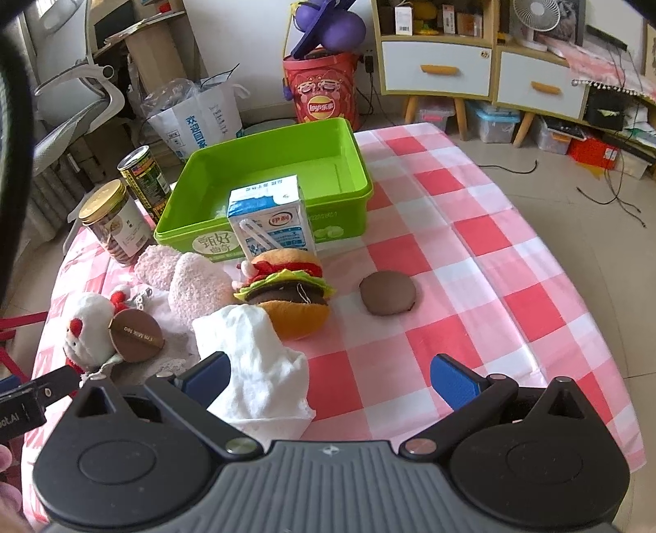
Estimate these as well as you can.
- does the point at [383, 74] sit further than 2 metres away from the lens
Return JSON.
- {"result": false}
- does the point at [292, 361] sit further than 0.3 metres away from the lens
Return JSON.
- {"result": false}
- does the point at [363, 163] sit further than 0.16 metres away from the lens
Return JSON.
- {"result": true}
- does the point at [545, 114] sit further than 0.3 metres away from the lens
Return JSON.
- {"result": true}
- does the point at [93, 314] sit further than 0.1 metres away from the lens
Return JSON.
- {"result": true}
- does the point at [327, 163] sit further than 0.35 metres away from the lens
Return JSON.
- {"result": true}
